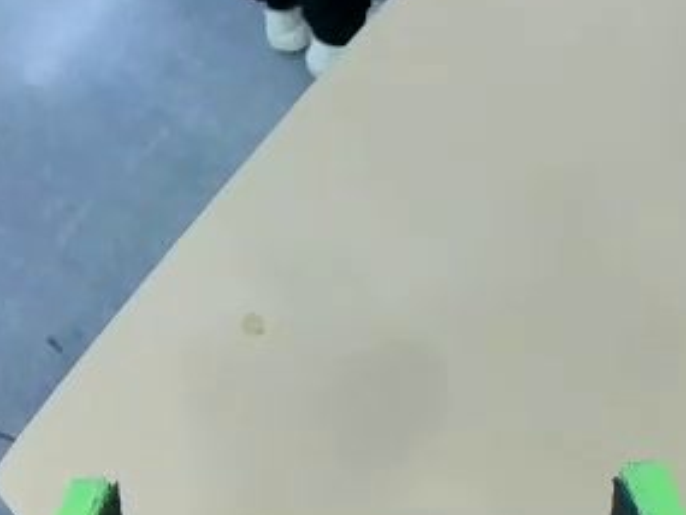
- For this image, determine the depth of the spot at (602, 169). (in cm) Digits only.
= 62.1
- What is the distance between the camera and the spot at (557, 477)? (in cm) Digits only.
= 56.3
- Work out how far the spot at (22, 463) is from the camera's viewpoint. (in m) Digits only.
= 0.693
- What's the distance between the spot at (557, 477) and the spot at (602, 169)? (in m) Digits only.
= 0.226
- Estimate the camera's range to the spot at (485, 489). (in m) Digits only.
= 0.575
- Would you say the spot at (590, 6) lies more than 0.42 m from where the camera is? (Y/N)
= Y.
